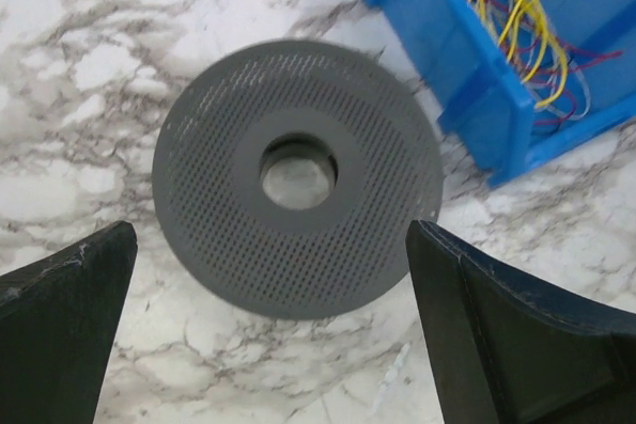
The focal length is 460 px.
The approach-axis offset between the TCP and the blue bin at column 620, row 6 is 23.6cm.
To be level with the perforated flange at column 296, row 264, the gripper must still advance 6.7cm.
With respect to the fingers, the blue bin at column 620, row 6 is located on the right.
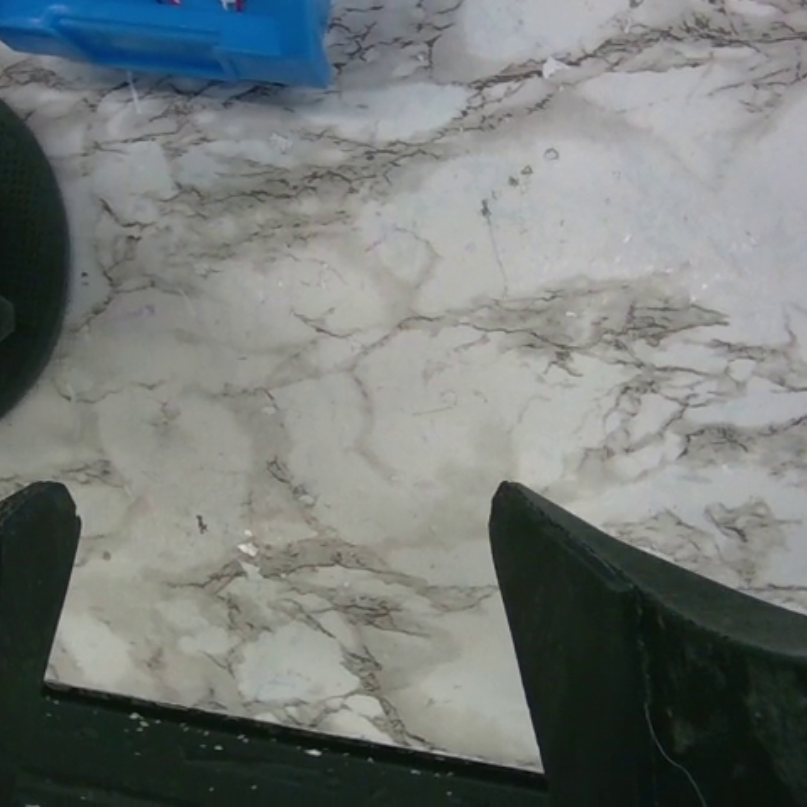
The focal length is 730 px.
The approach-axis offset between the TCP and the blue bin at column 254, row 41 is 20.8cm.
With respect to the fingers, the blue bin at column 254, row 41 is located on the left.
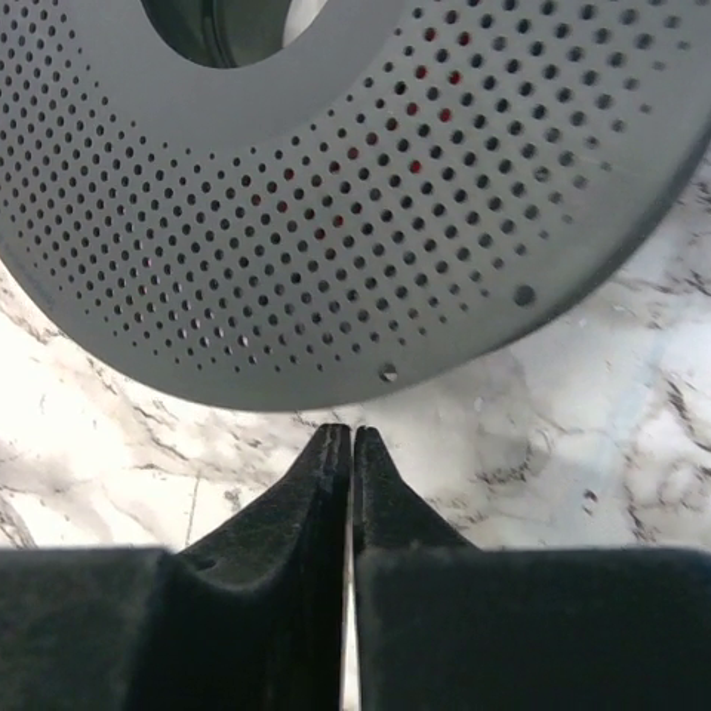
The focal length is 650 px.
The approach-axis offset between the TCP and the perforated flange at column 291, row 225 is 2.3cm.
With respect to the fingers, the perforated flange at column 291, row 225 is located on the left.
